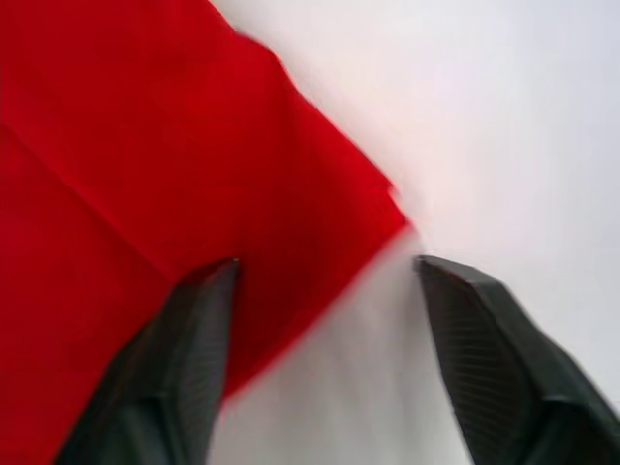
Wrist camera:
- Is the point at (152, 327) farther from the camera than the point at (323, 441), or is it the other way around?
- In terms of distance to the camera, between the point at (152, 327) and the point at (323, 441) the larger belongs to the point at (323, 441).
- Check: the point at (346, 372) nearer than 50 millimeters to camera? Reply YES or NO.
- NO
- Farther one, the point at (364, 377) or the point at (206, 311)?
- Comparing the point at (364, 377) with the point at (206, 311), the object at greater depth is the point at (364, 377).
- Give the depth of the point at (313, 16) relative to the camera.
- The distance from the camera to the point at (313, 16) comes out to 109 millimeters.
- how far is it the point at (152, 327) to the point at (346, 372)
- Measured in 3D, the distance from the point at (152, 327) to the point at (346, 372) is 55 millimeters.
- what depth is the point at (281, 23) at
- Along the camera's viewing axis, the point at (281, 23) is 109 millimeters out.
